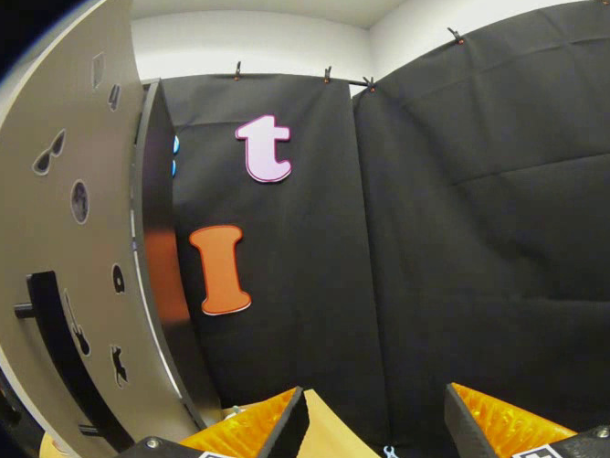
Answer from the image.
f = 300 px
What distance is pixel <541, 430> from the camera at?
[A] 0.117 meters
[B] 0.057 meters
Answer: B
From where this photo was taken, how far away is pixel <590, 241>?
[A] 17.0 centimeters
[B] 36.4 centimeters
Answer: B
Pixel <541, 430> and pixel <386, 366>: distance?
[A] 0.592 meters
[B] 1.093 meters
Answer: B
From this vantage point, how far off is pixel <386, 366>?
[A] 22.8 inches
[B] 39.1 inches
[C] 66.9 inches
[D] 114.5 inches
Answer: B
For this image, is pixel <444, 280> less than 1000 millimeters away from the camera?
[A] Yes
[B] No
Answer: A
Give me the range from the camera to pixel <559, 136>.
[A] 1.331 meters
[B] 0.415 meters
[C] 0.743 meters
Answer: B
